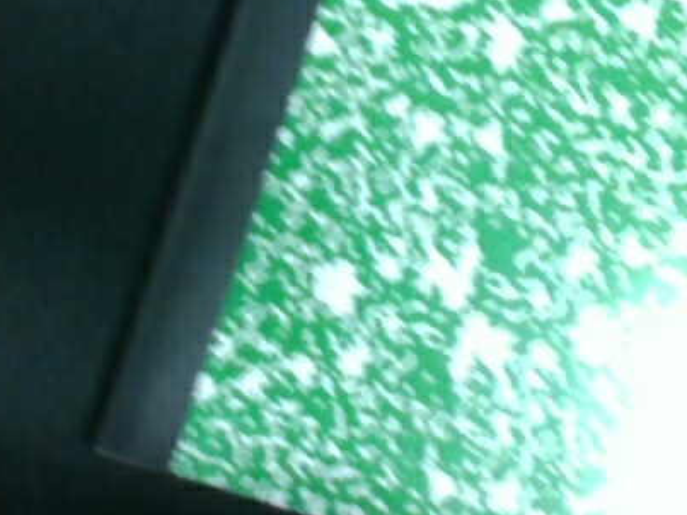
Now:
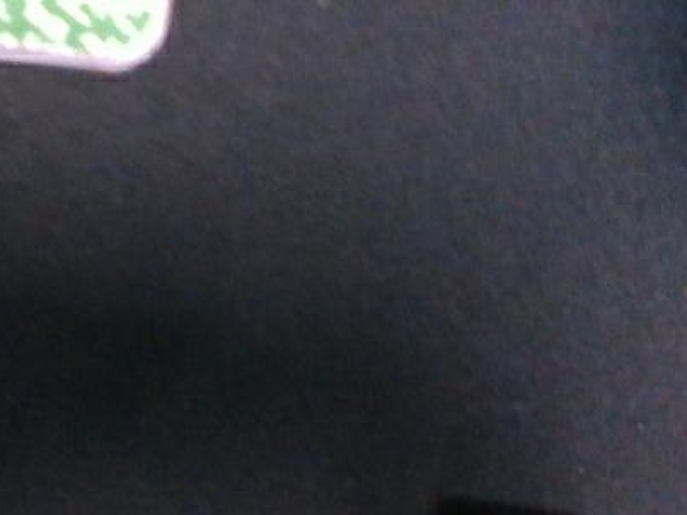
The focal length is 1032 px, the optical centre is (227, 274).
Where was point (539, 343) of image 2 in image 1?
out of view
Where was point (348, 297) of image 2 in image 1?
out of view
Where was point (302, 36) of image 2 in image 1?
out of view
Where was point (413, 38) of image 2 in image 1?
out of view
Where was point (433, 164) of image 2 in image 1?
out of view
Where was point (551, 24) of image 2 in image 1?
out of view
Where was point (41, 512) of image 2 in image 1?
out of view
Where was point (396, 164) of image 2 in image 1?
out of view
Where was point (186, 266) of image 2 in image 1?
out of view
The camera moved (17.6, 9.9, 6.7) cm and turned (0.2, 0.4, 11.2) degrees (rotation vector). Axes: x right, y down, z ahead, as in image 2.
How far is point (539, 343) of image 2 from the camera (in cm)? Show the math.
Match in image 1: out of view, so can't triangulate
Estimated depth ≈ 17.2 cm
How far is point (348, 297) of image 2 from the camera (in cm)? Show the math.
Match in image 1: out of view, so can't triangulate
Estimated depth ≈ 17.3 cm
